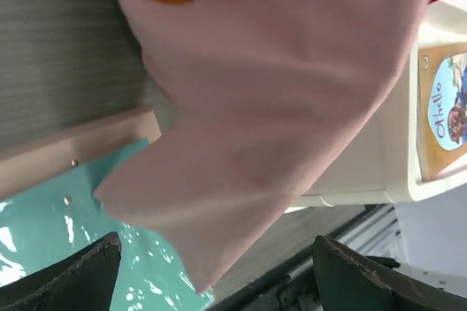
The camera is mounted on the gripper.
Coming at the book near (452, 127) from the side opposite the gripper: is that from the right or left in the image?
right

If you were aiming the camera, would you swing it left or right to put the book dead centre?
right

